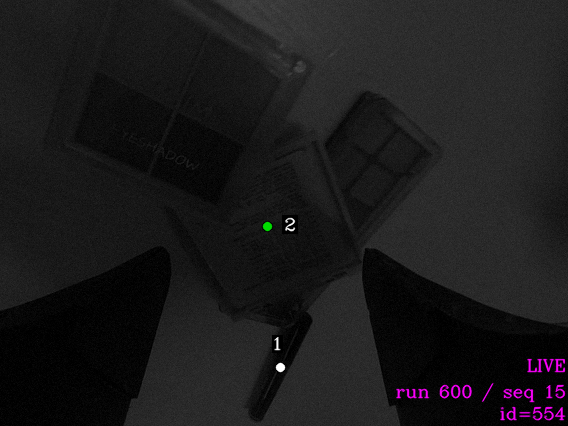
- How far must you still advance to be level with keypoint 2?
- 0.9 cm.
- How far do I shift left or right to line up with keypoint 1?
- Right by 0.7 cm.
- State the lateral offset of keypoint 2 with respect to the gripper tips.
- Right by 0.1 cm.
